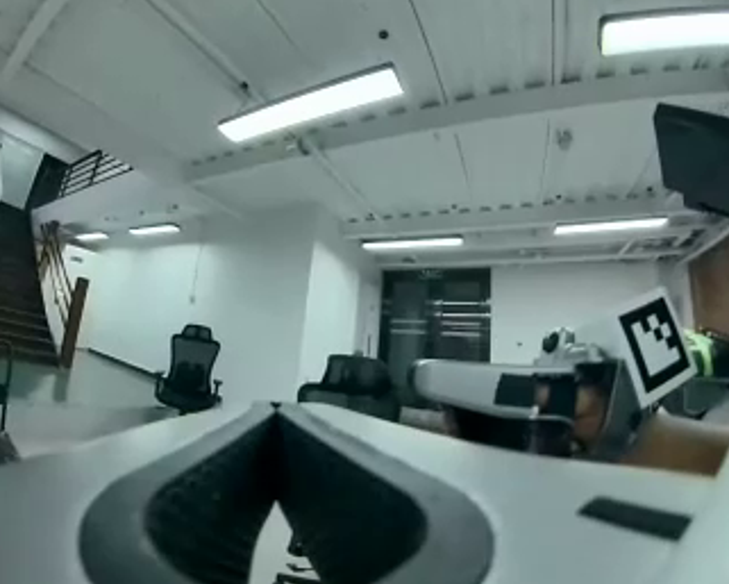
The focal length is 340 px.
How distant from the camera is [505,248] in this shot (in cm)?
531.4

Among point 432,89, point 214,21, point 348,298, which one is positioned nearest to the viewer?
point 214,21

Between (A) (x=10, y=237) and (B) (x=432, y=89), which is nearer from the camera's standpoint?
(B) (x=432, y=89)

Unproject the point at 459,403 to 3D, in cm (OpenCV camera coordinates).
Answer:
(6.2, 7.1, 22.5)

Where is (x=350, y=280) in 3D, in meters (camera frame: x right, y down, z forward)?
(-0.189, -0.159, 5.006)

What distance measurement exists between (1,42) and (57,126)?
0.84 meters

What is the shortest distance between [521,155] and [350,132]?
1.53m

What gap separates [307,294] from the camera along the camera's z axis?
12.792 ft

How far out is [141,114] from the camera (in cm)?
229.7

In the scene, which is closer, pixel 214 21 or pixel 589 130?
pixel 214 21

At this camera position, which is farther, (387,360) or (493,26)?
(387,360)

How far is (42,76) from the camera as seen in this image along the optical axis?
159.5 cm

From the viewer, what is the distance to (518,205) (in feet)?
12.77

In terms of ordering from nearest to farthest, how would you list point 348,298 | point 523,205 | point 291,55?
point 291,55 < point 523,205 < point 348,298

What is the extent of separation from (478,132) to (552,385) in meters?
2.81

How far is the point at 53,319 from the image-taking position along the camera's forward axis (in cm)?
405.8

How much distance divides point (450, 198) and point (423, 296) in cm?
256.1

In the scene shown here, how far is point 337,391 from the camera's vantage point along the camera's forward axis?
1.62 m

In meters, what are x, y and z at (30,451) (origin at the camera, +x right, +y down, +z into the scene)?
(-2.382, 1.347, 1.759)

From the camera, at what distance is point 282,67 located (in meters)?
1.89

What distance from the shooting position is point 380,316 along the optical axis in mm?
6312

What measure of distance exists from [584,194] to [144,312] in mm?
6231

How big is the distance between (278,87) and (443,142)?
142.9cm
